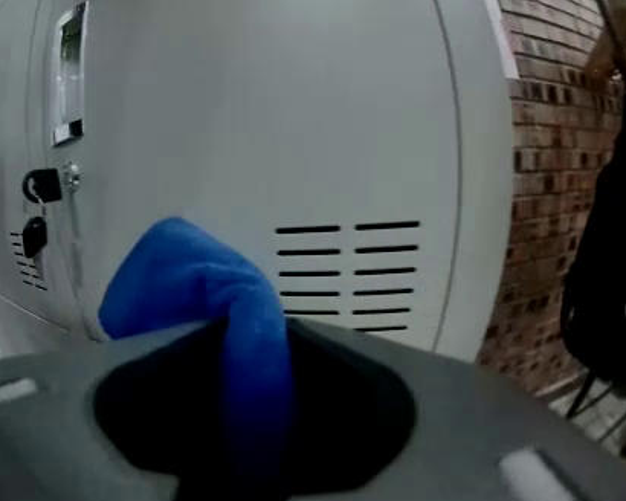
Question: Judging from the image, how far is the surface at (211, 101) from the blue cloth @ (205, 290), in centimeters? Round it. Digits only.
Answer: 9

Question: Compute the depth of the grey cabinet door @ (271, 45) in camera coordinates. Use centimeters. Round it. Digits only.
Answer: 8

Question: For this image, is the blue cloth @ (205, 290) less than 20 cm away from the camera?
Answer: Yes

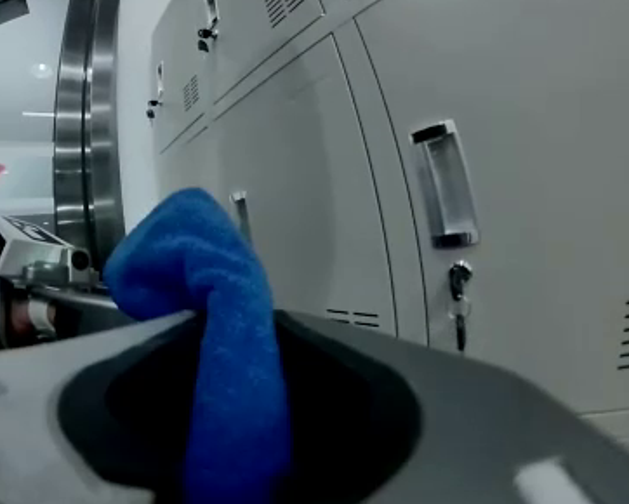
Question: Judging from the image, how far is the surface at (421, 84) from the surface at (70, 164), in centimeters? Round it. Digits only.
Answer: 99

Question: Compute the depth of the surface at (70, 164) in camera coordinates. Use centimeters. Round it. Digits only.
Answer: 59

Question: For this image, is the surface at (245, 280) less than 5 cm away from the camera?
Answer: No

